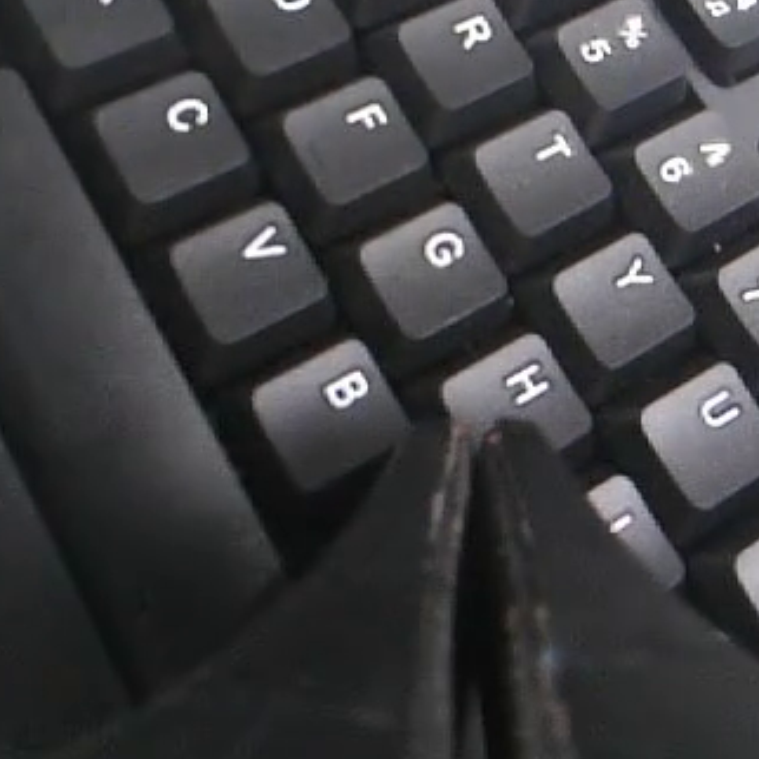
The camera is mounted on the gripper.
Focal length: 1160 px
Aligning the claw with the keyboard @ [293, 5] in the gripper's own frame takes 21 mm to the left and 50 mm up.
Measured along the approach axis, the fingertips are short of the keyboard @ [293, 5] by 46 mm.
